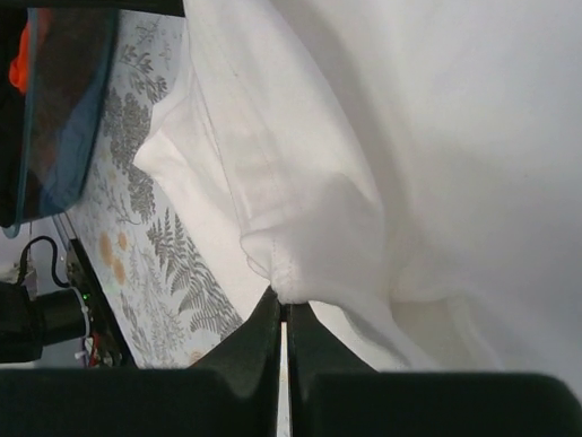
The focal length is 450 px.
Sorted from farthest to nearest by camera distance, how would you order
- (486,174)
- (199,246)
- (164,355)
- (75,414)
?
(164,355) > (199,246) > (486,174) > (75,414)

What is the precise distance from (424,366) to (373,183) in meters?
0.084

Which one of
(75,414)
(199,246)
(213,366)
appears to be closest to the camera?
(75,414)

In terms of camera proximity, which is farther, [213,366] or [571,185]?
[571,185]

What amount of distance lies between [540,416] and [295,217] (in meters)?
0.125

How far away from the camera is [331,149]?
16.8 cm

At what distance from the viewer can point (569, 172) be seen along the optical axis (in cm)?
14.5

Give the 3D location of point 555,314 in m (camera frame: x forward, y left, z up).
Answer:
(0.151, -0.091, -0.033)

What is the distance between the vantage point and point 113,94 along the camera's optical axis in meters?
0.424

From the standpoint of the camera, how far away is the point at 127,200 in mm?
428

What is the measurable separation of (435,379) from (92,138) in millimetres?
492

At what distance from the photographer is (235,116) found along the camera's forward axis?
17.1 cm

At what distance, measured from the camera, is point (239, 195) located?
17.0cm

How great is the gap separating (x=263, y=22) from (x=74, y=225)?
1.644 ft

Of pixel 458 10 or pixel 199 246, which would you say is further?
pixel 199 246

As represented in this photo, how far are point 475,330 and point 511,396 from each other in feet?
0.512

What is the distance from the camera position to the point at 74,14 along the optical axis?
1.150 ft

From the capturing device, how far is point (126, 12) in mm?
383

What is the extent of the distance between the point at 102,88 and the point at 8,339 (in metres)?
0.278

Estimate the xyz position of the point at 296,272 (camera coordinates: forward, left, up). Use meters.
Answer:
(0.130, -0.002, -0.016)

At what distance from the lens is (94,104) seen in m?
0.432

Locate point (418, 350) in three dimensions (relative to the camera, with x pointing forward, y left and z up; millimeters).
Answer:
(191, -55, -58)
